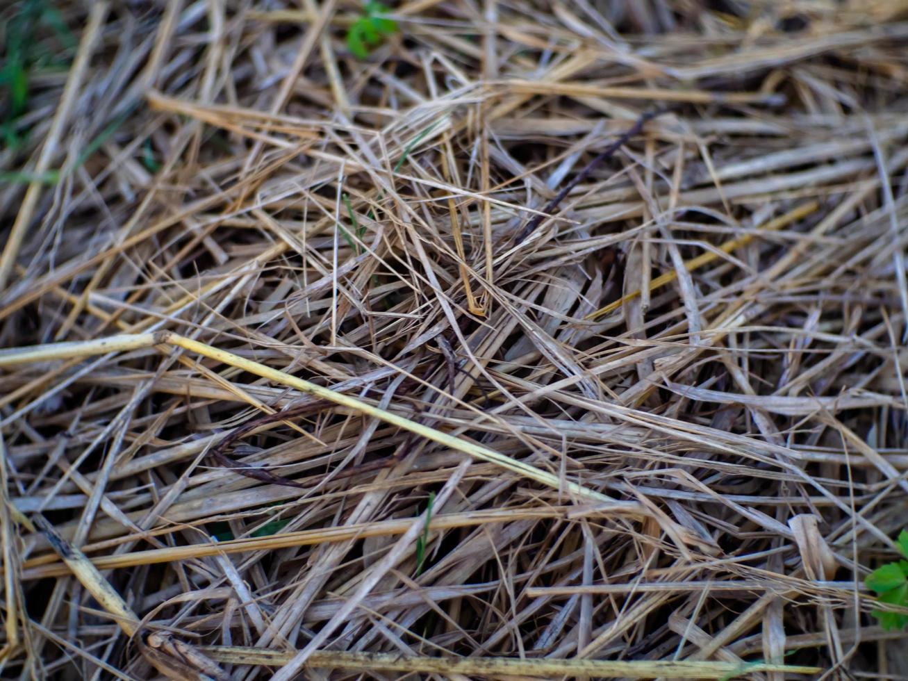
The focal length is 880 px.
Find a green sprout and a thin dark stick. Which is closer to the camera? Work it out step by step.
Green sprout: pixel (424, 536), depth ≈ 25.0 cm
Thin dark stick: pixel (586, 171), depth ≈ 30.3 cm
Compare the depths: 25.0 < 30.3
Closer: green sprout
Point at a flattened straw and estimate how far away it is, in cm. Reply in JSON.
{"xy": [711, 255], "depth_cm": 30.5}
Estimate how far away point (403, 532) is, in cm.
25.6
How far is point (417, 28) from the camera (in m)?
0.351
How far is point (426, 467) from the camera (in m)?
0.263
